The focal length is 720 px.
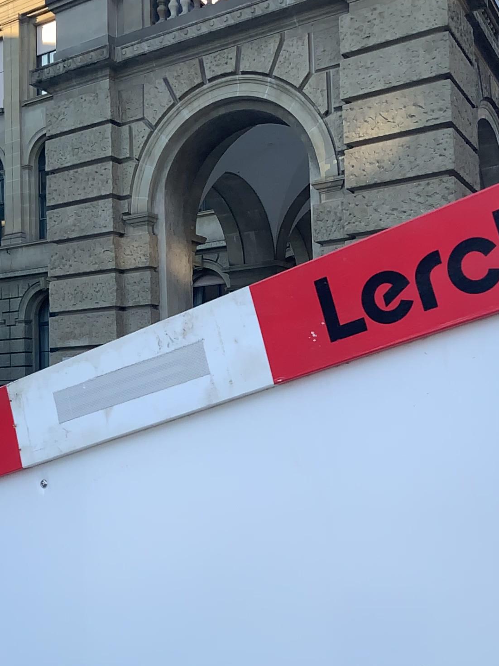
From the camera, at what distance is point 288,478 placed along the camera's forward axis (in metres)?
1.00

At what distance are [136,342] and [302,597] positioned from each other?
451 millimetres

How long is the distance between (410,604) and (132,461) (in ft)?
1.56

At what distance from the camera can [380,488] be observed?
931 millimetres

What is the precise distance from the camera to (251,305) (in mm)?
1029

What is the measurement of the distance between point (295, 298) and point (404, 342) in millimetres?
164

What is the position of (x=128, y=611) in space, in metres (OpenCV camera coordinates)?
(-0.19, 0.43, 1.12)

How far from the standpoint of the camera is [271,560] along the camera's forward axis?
1.00 m

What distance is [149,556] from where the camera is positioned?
3.63 ft

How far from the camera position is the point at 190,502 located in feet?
3.54

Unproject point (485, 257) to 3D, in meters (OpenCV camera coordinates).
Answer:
(0.28, -0.09, 0.86)

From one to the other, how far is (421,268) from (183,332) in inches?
14.3

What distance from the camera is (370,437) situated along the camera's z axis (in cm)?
94

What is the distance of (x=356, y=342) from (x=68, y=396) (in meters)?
0.50

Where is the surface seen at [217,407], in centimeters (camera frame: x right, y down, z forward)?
(-5, 11, 107)

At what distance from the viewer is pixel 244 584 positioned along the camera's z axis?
1.02m

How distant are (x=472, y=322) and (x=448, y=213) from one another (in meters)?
0.14

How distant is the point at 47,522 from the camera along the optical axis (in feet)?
4.01
